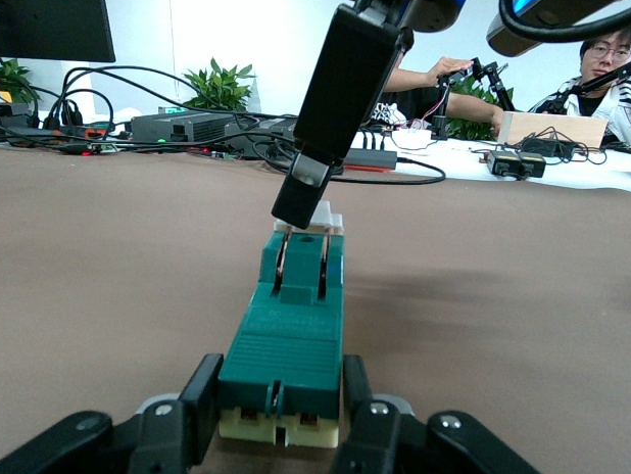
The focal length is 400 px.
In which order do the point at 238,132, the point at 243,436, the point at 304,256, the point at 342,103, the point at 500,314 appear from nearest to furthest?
1. the point at 243,436
2. the point at 342,103
3. the point at 304,256
4. the point at 500,314
5. the point at 238,132

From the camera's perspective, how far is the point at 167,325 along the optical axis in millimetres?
215

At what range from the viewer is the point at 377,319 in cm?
23.1

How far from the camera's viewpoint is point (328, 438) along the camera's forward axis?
14.1 cm

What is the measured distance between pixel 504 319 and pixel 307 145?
0.160 metres

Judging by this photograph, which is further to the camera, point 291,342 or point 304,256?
point 304,256

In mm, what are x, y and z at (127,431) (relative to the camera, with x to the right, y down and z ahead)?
(-54, 56, 112)

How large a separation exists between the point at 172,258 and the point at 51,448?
0.670 ft

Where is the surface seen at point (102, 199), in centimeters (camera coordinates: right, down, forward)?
(-22.7, -4.0, 42.0)

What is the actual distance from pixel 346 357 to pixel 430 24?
16.8 centimetres

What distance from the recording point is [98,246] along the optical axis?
30.6 cm

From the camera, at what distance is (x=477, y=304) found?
253 mm

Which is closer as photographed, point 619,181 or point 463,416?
point 463,416

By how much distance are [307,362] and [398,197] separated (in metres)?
0.373

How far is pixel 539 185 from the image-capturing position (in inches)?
23.88

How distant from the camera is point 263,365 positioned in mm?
144

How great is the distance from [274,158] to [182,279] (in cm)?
41.9

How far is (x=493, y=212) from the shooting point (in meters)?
0.455

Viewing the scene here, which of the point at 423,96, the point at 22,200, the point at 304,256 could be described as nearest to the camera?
the point at 304,256

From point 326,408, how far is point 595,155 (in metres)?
1.204

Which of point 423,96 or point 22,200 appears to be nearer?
point 22,200

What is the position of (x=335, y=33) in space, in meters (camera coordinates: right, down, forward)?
(0.008, -0.082, 0.159)

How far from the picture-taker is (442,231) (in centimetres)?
38.4
